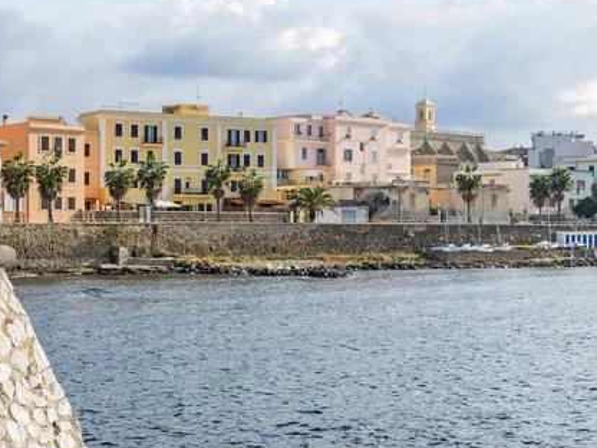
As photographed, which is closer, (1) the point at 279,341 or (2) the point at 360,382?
(2) the point at 360,382

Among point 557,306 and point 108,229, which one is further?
point 108,229

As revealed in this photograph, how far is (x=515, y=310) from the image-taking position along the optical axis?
56874mm

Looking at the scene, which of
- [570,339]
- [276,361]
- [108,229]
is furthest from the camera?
[108,229]

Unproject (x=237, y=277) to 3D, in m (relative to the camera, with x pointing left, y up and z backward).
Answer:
(4.09, -3.62, -75.27)

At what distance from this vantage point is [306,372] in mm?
34544

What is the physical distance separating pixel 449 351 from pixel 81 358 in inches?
522

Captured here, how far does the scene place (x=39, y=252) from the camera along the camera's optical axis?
2934 inches

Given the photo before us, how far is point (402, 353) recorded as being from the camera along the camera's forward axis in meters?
40.0

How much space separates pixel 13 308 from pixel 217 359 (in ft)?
87.1

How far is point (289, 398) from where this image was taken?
97.9 feet

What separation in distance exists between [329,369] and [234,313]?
17200mm

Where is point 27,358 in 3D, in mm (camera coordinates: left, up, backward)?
(2677, -1329, -11116)

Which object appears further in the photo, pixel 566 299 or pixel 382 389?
pixel 566 299

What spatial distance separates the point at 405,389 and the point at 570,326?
21114 millimetres

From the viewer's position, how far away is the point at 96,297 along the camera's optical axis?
58119mm

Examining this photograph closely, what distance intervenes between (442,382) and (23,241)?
153ft

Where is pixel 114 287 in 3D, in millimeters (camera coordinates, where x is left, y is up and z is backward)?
(10590, -3671, -64502)

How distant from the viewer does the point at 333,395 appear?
99.9 ft

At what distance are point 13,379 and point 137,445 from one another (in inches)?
520

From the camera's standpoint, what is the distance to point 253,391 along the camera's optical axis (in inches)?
1221

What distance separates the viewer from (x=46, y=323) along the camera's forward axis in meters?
45.8

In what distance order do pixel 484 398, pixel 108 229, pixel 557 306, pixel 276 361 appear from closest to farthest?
pixel 484 398
pixel 276 361
pixel 557 306
pixel 108 229
